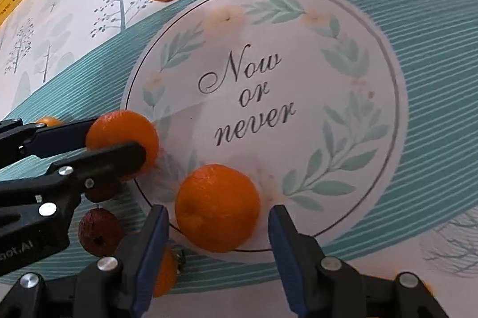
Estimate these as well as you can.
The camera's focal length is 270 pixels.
Q1. Is the small orange fruit at 218,204's width under 0.9 inches?
A1. no

Q2. How far away does the round orange citrus at 121,126 sit from the point where this was shot? Use inches.
A2. around 5.9 inches

Q3. Give the 3D distance separating the round orange citrus at 121,126 and the dark round fruit at 101,233. Use inches.
A3. around 2.8 inches

Q4. What is the depth value of the small orange fruit at 218,204? Use inches.
A4. around 4.7 inches

